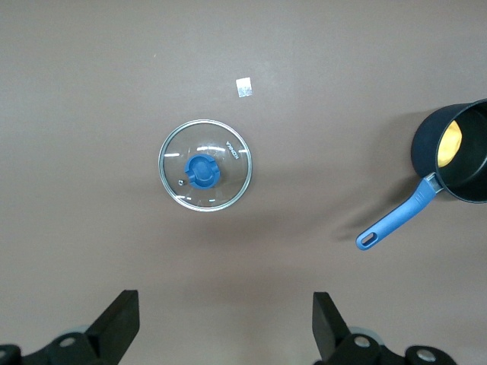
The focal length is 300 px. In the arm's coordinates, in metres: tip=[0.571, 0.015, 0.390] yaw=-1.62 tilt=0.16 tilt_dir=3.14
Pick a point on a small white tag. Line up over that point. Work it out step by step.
Small white tag: pixel (243, 87)
Where the gripper would land: (238, 168)
Offset right in the picture ≈ 0.014 m
Offset up in the picture ≈ 0.142 m
Picture right, in the arm's axes = (cos(yaw), sin(yaw)) = (cos(-1.62), sin(-1.62)) = (-0.049, -0.999)
Picture up, in the arm's axes = (-sin(yaw), cos(yaw)) = (0.999, -0.049)
Move = offset right × picture right + offset up × picture up = 0.014 × (-0.049, -0.999) + 0.142 × (0.999, -0.049) = (0.141, -0.021) m
Goal = tip + move = (0.571, 0.015) + (0.141, -0.021) = (0.712, -0.006) m
Distance to move = √(0.141² + (-0.021)²) = 0.143 m
Already lined up (within 0.02 m)? 0.143 ≥ 0.02, so no
